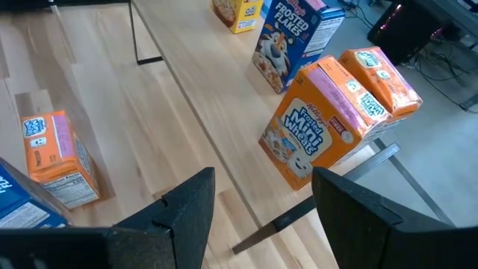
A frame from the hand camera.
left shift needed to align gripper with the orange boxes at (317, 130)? No.
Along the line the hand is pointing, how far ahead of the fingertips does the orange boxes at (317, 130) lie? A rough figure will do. Approx. 3 in.
